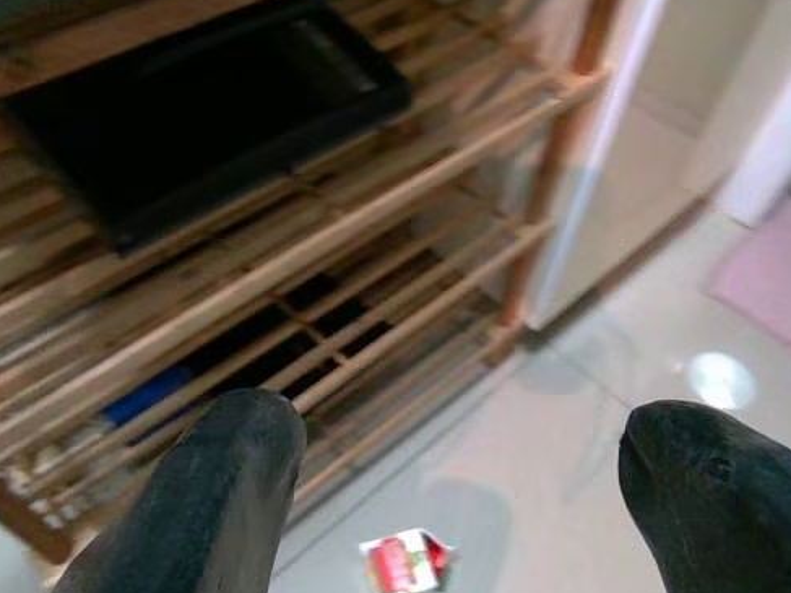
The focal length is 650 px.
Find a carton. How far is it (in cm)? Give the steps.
Pixel: (401, 569)
Edge pixels: (370, 578), (452, 555)
Size in pixels = √((452 - 370)² + (578 - 555)²) = 85 px
Physical size ≈ 9.6 cm
Distance = focal length × physical size / size in pixels = 650 × 9.6 / 85 = 73.4 cm
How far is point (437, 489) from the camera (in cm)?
84.1
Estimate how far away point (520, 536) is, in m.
0.81
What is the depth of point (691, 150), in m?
0.83
